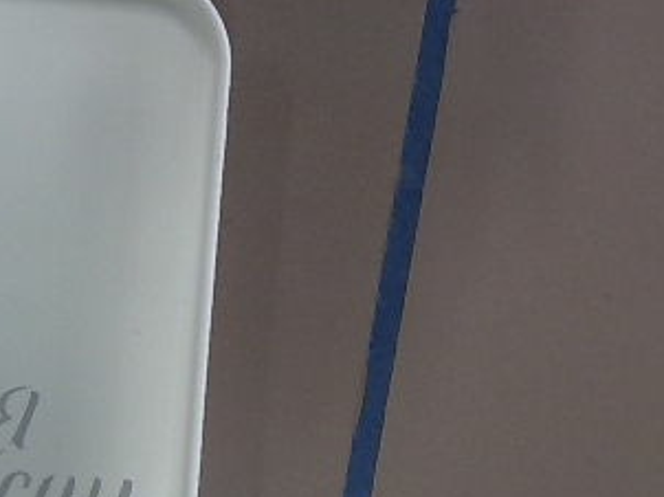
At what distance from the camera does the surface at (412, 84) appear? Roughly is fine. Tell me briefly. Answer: I'd estimate 367 mm.
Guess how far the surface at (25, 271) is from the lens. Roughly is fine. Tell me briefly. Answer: 351 mm.
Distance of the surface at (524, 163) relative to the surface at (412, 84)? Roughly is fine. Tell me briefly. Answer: Around 50 mm, point to point.
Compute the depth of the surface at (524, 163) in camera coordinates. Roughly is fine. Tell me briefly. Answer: Maybe 372 mm.
